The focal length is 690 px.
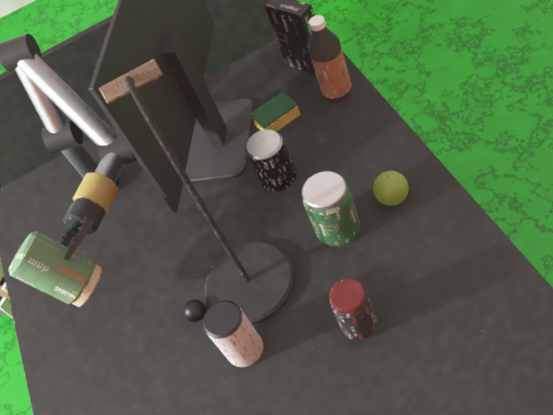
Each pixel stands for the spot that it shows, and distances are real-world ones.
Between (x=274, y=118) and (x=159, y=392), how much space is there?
0.598 metres

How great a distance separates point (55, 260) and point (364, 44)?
1670 millimetres

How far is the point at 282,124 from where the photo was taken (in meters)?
1.454

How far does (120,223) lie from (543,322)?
838mm

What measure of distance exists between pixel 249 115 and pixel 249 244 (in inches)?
13.48

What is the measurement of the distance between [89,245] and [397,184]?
64.2cm

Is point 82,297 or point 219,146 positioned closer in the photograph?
point 82,297

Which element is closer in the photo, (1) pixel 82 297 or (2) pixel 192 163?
(1) pixel 82 297

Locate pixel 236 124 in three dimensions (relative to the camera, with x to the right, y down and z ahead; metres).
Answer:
(-0.087, -0.179, 1.492)

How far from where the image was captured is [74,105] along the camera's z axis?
1.276m

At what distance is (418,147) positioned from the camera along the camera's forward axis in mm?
1330

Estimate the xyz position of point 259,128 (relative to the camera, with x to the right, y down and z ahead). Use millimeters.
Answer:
(-36, -169, 1471)

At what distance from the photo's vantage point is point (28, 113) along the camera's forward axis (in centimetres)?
166.7

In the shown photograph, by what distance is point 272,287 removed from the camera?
3.993 ft

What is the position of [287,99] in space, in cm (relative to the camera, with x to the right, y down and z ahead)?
(2.3, -22.8, 145.7)

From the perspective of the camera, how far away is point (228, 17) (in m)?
1.713

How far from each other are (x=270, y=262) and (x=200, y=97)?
0.362 meters

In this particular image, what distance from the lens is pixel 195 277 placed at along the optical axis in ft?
4.263

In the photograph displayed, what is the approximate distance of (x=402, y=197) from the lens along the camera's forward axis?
1.236 m

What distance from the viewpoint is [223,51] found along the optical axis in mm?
1775
